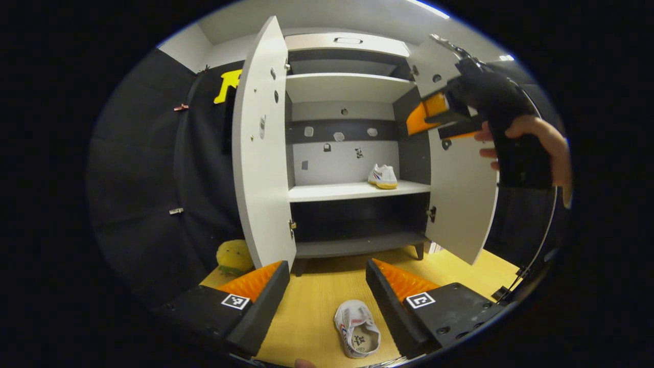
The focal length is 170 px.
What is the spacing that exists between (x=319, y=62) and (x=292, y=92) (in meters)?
0.211

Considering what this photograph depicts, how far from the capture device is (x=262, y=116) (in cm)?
25.3

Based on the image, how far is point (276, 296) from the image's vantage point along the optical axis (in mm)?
96

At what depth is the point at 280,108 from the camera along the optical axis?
367 mm

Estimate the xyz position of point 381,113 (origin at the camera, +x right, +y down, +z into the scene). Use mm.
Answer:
(259, -386, 671)

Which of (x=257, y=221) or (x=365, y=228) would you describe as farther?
(x=365, y=228)

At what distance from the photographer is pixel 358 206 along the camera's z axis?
705 mm

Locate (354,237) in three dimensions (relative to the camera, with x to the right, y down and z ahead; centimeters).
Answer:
(10.1, 20.8, 55.1)

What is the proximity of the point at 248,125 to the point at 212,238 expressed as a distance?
3.188 feet

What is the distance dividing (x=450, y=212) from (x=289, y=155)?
581 mm

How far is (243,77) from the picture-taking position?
0.164 metres

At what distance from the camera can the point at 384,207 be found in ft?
2.338

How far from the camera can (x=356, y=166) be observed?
708 mm

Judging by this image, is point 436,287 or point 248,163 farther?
point 248,163

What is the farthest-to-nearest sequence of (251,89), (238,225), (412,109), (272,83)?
(238,225), (412,109), (272,83), (251,89)

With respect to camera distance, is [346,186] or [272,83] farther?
[346,186]

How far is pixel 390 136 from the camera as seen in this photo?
689mm

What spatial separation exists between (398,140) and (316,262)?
68.8 cm

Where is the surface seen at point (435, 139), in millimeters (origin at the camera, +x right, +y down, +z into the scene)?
(334, -163, 403)

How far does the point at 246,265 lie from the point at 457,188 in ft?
2.414

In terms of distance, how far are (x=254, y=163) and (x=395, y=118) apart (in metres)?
0.702

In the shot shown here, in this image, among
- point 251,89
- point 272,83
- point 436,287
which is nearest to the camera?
point 436,287

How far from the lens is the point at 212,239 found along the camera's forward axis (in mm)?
793
